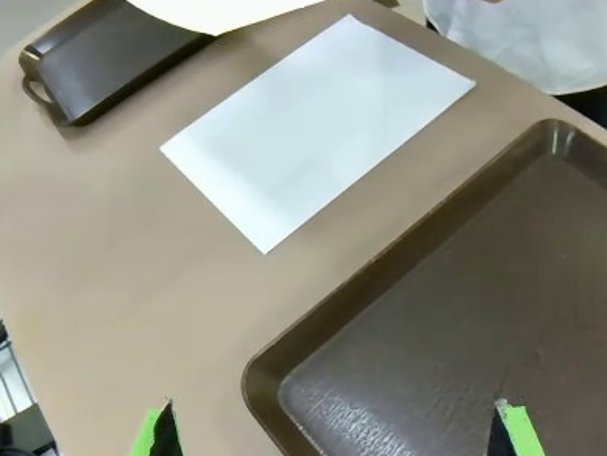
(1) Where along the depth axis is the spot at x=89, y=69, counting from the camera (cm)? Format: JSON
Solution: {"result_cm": 76.6}
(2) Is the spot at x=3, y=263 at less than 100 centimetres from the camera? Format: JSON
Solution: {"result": true}
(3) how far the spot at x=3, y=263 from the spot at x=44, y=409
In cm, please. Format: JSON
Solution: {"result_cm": 20.3}
